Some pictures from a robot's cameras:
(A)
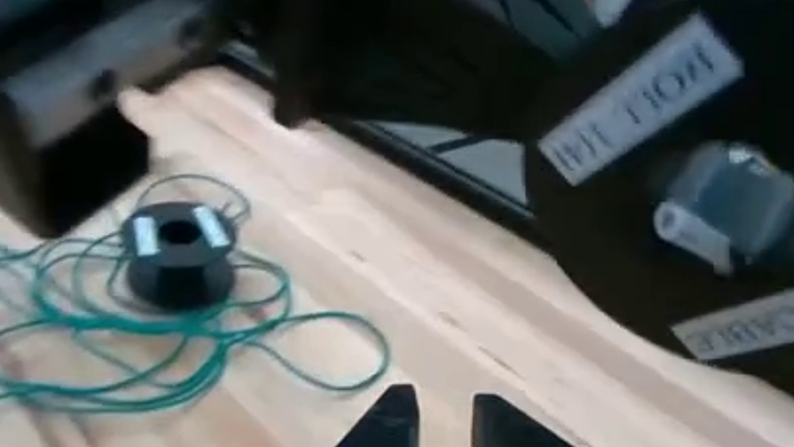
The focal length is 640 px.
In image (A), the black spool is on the left.
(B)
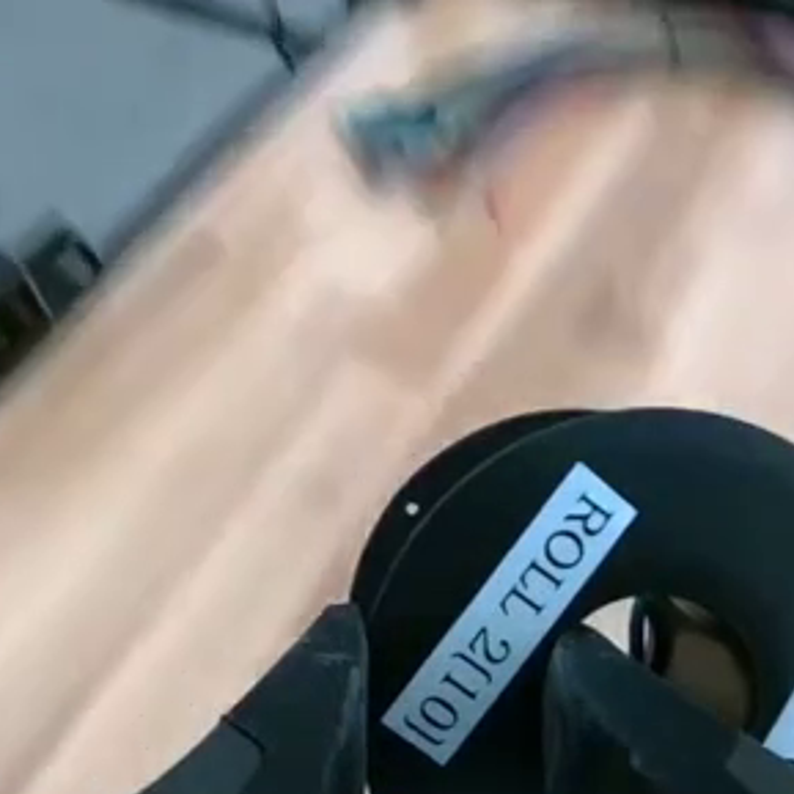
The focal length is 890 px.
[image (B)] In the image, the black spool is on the right.
